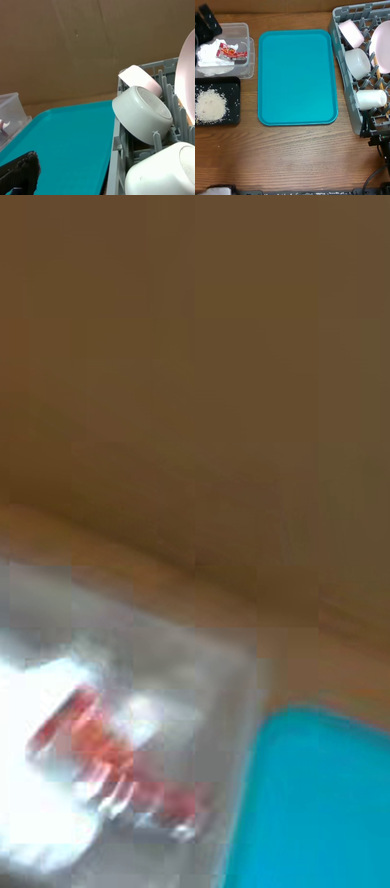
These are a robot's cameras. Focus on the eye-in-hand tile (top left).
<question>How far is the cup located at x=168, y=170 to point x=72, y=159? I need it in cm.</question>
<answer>26 cm</answer>
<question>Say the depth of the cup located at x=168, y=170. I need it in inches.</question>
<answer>7 in</answer>
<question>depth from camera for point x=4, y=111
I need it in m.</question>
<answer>0.54 m</answer>
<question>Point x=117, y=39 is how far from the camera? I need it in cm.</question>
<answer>58 cm</answer>
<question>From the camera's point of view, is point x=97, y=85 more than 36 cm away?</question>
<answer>Yes</answer>
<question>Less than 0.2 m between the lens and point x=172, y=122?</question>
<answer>No</answer>
